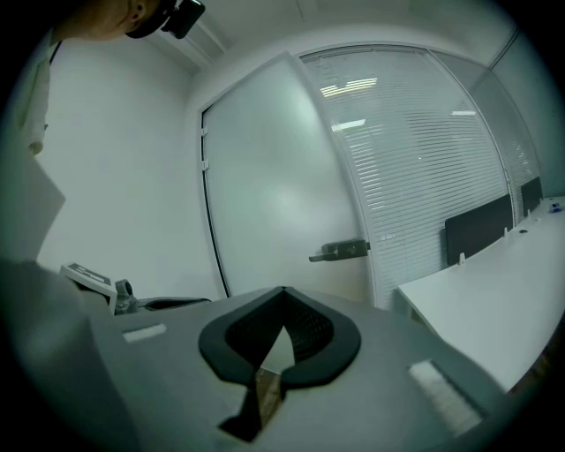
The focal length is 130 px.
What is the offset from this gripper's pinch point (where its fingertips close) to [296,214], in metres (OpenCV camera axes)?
(0.066, -0.097, 0.514)

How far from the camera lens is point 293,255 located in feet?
2.052

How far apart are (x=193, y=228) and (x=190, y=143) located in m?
0.636

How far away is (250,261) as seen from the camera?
690mm

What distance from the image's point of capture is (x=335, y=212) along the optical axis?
0.574 metres

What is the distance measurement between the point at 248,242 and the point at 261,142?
1.817 feet

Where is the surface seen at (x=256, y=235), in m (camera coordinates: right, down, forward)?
(-0.139, 0.056, 0.676)

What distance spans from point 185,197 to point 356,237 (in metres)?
0.980

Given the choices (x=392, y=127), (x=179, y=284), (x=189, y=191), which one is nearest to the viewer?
(x=392, y=127)

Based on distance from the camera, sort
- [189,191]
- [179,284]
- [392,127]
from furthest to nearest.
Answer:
[189,191] > [179,284] > [392,127]

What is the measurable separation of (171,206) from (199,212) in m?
0.173

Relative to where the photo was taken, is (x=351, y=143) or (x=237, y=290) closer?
(x=351, y=143)

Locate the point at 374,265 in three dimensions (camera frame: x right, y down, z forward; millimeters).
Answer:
(394, 177, 498)

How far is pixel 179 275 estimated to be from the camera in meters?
0.606

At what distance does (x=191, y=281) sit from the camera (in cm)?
65.2

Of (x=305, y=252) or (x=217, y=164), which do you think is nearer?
(x=305, y=252)

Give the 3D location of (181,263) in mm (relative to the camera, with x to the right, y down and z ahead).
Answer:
(-578, 222, 632)

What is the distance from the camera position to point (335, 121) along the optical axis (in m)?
0.536

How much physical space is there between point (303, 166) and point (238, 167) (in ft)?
1.209

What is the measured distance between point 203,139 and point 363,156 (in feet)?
3.507

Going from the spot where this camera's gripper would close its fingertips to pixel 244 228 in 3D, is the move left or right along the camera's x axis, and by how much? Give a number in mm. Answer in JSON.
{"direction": "left", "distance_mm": 198}

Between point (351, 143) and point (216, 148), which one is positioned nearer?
point (351, 143)

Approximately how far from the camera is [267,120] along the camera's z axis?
0.656m

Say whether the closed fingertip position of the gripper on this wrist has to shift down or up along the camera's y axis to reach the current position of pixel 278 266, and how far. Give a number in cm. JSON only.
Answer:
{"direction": "down", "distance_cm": 15.6}

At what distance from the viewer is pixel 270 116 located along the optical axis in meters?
0.650

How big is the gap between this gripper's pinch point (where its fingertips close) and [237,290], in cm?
75.5

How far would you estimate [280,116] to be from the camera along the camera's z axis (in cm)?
63.2
